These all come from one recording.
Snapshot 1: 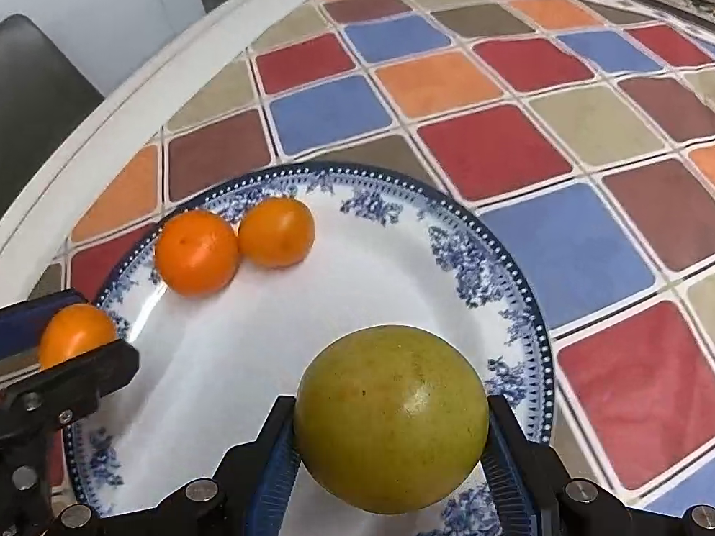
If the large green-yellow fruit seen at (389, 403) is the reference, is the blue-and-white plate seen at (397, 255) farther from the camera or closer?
Farther.

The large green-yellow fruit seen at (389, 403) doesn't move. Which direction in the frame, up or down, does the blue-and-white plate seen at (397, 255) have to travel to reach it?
Down.

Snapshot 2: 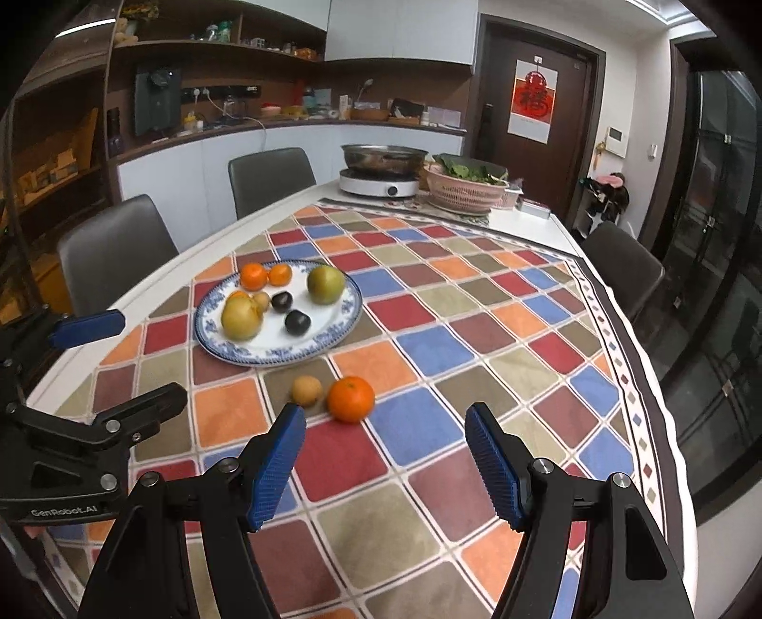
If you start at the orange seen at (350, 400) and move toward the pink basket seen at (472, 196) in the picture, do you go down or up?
Up.

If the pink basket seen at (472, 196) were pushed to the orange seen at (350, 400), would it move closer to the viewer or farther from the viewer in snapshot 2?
Closer.

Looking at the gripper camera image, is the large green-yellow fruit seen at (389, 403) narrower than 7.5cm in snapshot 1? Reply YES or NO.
YES.

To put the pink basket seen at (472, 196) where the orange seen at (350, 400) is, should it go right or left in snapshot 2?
Left.

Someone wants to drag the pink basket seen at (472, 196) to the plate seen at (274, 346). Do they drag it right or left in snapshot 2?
Left.

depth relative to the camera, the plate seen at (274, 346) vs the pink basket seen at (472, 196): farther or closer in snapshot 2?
Closer.

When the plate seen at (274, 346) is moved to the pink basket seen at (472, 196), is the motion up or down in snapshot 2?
Up.

